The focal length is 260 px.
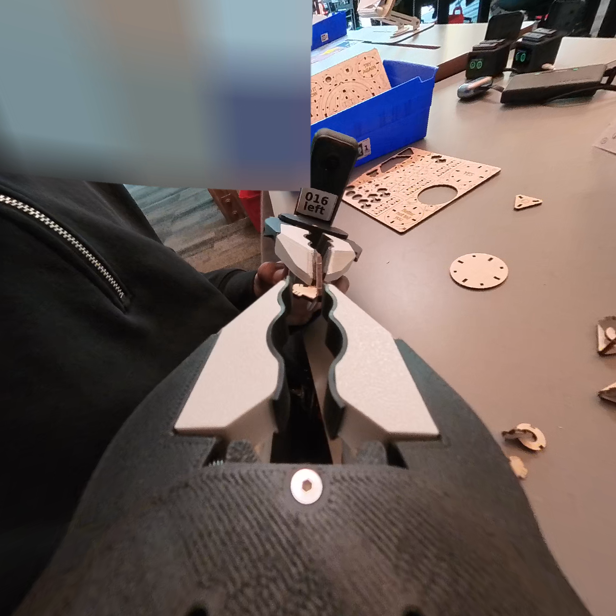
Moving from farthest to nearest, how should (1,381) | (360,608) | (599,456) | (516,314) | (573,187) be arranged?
1. (573,187)
2. (516,314)
3. (599,456)
4. (1,381)
5. (360,608)

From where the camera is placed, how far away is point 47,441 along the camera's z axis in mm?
138

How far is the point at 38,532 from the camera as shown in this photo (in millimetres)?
125

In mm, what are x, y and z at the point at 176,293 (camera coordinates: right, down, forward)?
(-115, -13, 227)

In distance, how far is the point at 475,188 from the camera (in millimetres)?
369

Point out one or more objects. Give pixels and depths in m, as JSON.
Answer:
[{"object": "round slotted disc", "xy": [478, 270], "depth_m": 0.282}, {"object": "cut-out wooden sheet", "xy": [423, 186], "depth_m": 0.404}, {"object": "dark jacket", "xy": [83, 283], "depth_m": 0.179}, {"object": "triangle", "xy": [527, 201], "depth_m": 0.320}, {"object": "blue bin", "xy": [383, 113], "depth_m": 0.450}, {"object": "grey table", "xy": [433, 333], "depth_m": 0.255}]

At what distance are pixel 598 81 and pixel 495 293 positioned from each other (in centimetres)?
44.6

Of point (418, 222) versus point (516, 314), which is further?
point (418, 222)

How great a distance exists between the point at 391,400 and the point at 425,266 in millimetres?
277

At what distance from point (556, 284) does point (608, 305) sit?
0.038 m

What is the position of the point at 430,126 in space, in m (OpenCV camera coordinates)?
(0.249, -0.370, 0.527)

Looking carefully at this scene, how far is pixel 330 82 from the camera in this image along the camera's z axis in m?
0.556

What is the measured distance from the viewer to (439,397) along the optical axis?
0.237 feet

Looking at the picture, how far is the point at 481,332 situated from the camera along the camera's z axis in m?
0.242

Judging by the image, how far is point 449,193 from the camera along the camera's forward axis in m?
0.379

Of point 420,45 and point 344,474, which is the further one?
point 420,45

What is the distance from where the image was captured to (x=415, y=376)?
0.078 m

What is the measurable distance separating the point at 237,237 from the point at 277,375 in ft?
6.476
